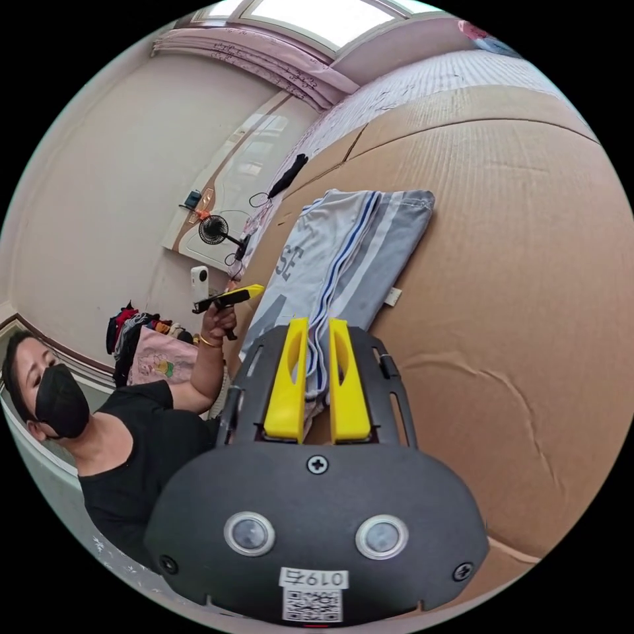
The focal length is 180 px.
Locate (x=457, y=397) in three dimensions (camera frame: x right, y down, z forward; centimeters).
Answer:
(16.6, 8.8, 16.9)

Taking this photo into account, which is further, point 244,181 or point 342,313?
point 244,181

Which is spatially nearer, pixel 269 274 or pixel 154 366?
pixel 269 274

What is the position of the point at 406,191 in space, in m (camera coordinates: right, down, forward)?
(0.179, -0.259, 0.290)

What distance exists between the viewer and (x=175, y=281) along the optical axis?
1867 mm

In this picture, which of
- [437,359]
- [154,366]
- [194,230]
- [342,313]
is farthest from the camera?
[194,230]

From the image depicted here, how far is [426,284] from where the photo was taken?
0.801 ft

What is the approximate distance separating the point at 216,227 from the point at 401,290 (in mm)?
1836

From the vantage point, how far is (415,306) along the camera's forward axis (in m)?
0.251

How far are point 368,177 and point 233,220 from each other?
194.2cm

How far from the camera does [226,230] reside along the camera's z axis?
1539 millimetres

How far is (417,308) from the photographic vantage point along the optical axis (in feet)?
0.811

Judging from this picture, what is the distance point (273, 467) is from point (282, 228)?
106.8 cm

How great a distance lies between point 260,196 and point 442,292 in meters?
2.344

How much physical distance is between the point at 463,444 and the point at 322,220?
23.43 inches

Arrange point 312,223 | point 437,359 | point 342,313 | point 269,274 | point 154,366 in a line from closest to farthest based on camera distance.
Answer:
point 437,359
point 342,313
point 312,223
point 269,274
point 154,366

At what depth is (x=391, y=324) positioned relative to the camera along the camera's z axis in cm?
27.4

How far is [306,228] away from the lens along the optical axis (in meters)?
0.586

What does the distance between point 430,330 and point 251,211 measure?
7.615 ft

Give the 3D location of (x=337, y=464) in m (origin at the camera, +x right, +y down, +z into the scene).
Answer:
(0.006, 0.042, 0.045)

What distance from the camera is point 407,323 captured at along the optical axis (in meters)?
0.253

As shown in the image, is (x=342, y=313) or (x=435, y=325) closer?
(x=435, y=325)

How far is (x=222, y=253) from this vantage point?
1.905 metres
